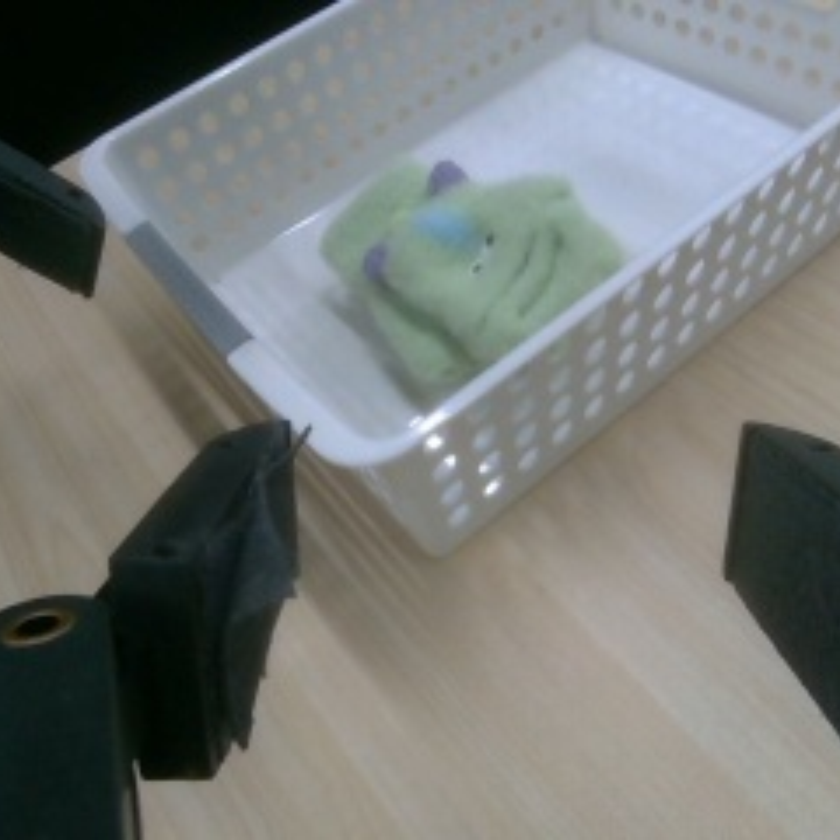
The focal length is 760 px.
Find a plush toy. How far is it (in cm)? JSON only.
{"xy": [467, 257], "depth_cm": 28.6}
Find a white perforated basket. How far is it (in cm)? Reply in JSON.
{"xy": [729, 117], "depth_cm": 36.4}
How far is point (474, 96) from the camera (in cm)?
40.1
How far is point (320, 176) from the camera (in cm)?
37.3
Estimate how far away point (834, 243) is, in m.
0.307
